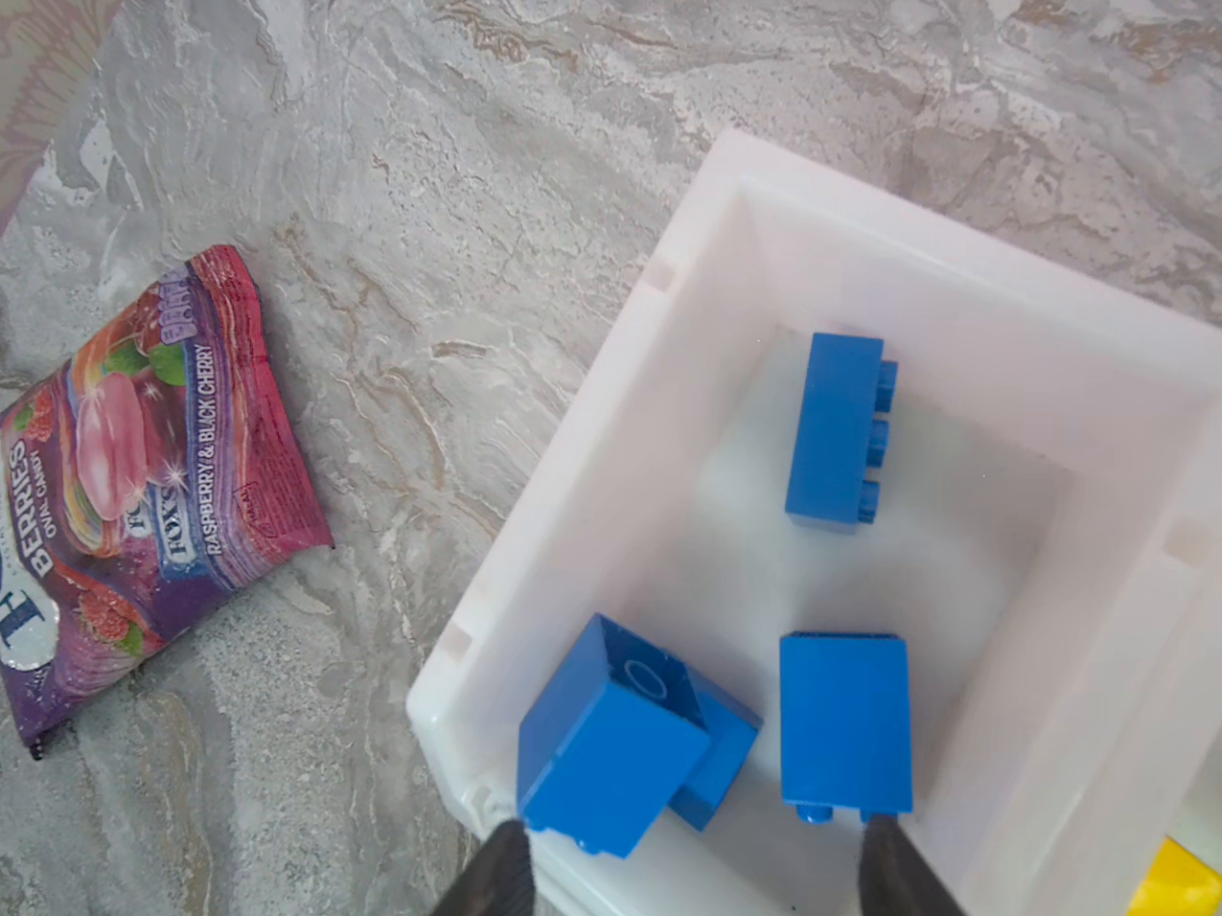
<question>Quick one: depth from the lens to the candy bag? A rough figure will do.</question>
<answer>231 millimeters</answer>
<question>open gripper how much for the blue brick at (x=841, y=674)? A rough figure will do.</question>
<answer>32 millimeters</answer>
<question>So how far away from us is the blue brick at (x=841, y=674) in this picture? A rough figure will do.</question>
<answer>164 millimeters</answer>
